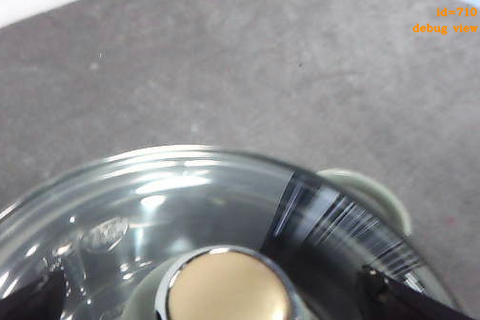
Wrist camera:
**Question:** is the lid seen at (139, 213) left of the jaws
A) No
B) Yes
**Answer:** B)

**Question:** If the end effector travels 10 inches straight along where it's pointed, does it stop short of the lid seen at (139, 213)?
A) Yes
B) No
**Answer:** B)

